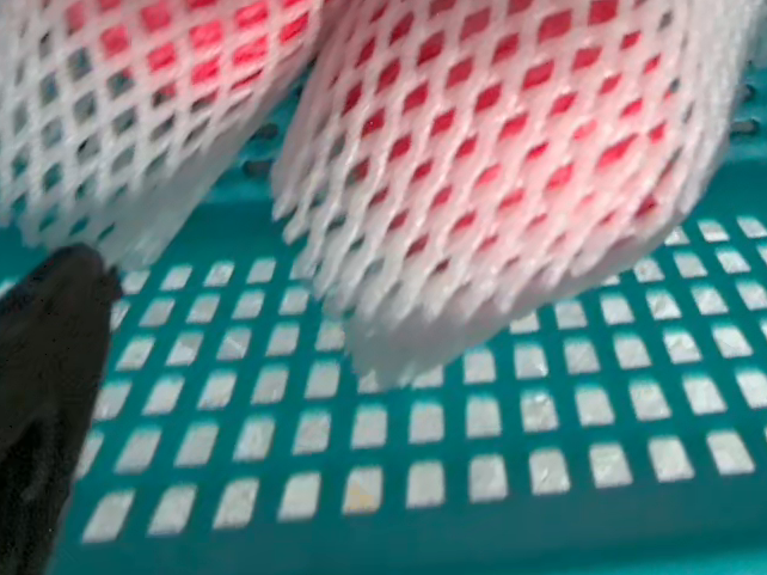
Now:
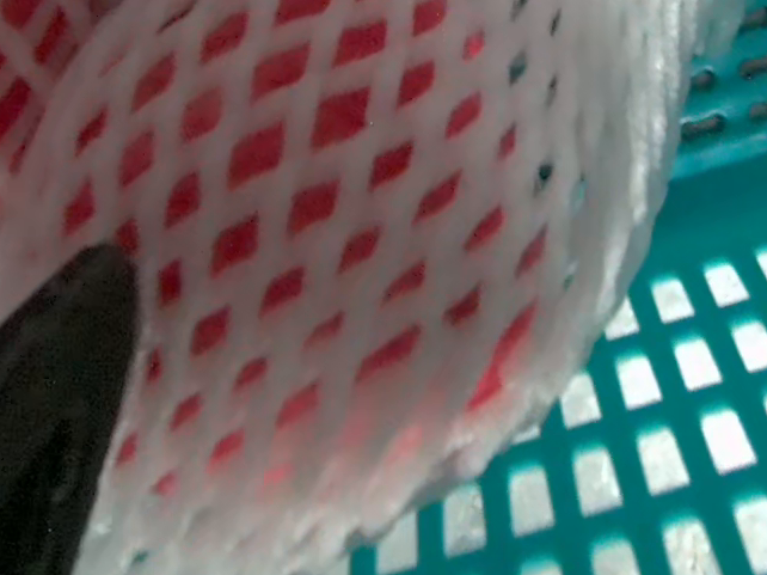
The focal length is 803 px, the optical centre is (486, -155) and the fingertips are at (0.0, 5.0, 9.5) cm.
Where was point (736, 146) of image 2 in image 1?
[766, 147]
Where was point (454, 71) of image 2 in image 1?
[630, 9]
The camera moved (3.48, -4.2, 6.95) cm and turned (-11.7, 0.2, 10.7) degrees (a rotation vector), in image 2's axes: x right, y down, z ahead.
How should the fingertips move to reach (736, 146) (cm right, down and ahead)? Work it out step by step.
In image 1: (766, 147)
Lens distortion: small
With the camera's turn undone = (766, 147) rotated by (11.7, -0.2, -10.7) degrees = (784, -82)
Disparity in y = -82 − 146 = -228 px
Pixels from centre = -82 − (-155) = 73 px
Depth = (focal length × move down − pixels from centre × move ahead) ÷ disparity = (803 × (-4.2) − 73 × 6.95) ÷ (-228) = (-3372.6 − 507.35) ÷ (-228) = -3879.95 ÷ (-228) = 17.0 cm
Right of the camera ≈ 5.3 cm
Down from the camera ≈ 6.0 cm
From the fingertips = (right, down, depth) − fingertips = (5.3, 6.0, 17.0) − (0.0, 5.0, 9.5) = (5.3, 1.0, 7.5) cm
Would closing now pinch that exact spot? no
